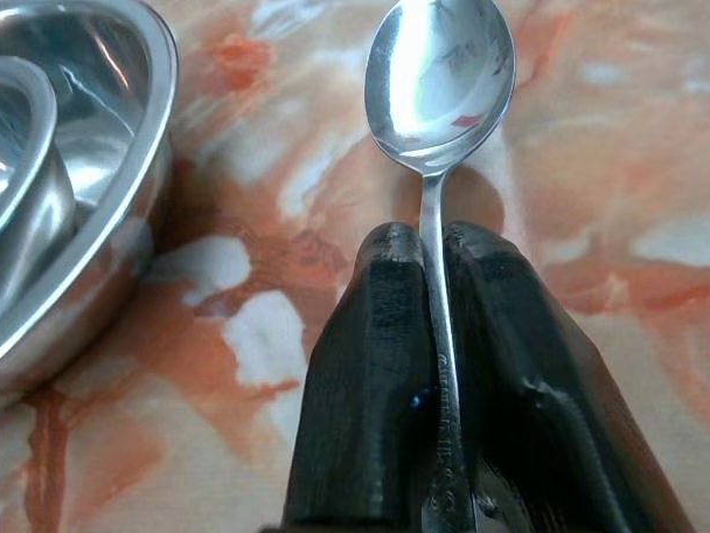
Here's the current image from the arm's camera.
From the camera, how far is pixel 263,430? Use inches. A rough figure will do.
4 inches
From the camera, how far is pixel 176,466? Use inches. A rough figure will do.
4 inches
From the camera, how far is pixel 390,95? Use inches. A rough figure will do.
5 inches
